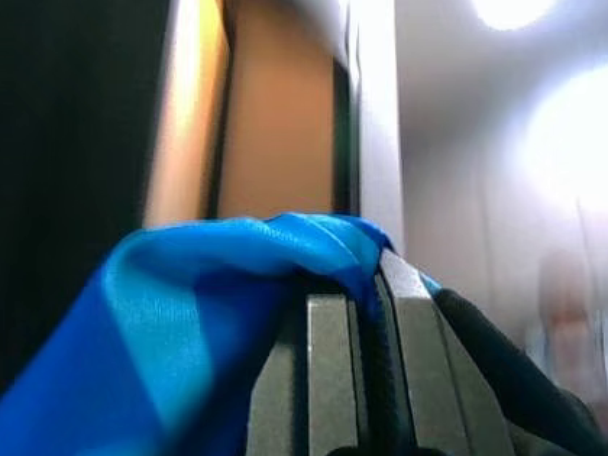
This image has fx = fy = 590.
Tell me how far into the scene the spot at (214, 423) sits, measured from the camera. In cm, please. 8.8 centimetres from the camera.
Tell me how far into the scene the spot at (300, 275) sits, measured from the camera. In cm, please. 9.1 centimetres from the camera.
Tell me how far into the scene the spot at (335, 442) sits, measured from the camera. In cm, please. 6.6 centimetres from the camera.
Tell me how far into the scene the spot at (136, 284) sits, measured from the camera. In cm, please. 9.1 centimetres from the camera.
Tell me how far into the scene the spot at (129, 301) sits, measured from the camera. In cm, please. 8.9 centimetres from the camera.
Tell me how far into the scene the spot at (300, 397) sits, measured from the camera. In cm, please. 7.3 centimetres from the camera.
